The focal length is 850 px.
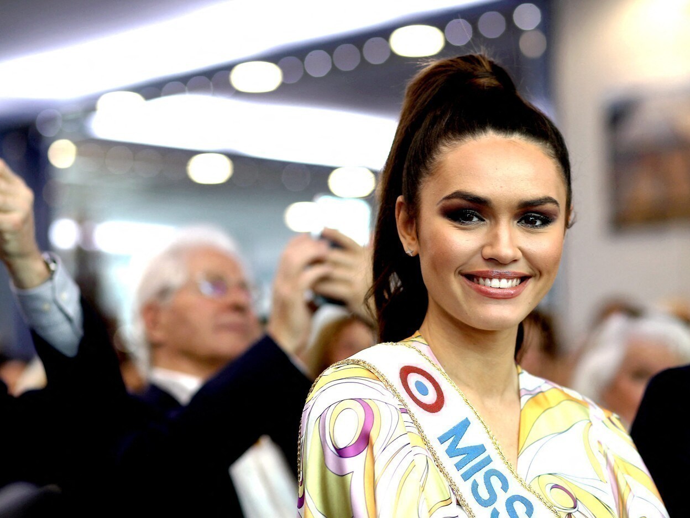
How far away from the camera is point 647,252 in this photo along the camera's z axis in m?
5.07

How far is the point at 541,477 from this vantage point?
3.72 feet

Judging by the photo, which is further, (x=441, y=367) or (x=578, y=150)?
(x=578, y=150)

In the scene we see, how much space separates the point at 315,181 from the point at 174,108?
1.35 meters

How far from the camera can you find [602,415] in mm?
1290

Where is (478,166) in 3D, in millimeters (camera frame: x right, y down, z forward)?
(176, -121, 1120)

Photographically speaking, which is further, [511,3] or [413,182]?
[511,3]

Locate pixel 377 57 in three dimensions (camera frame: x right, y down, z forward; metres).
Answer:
(0.23, -1.44, 6.09)

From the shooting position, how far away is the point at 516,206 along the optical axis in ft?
3.65

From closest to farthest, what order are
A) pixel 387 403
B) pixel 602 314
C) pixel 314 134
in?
pixel 387 403 < pixel 602 314 < pixel 314 134

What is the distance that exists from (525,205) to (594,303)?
170 inches

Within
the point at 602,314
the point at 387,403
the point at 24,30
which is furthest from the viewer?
the point at 24,30

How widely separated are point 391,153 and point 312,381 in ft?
2.52

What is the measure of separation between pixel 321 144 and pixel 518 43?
228 cm

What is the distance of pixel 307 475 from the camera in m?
1.03

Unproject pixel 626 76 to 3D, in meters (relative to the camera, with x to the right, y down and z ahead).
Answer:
(1.71, -1.11, 5.16)

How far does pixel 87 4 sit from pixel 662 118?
359 cm

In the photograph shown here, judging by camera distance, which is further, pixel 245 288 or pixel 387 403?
pixel 245 288

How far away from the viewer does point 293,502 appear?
2.14m

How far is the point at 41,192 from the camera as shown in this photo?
27.0 ft

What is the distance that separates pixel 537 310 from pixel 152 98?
614cm

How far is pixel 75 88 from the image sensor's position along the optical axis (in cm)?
728

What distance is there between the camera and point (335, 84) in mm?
6605
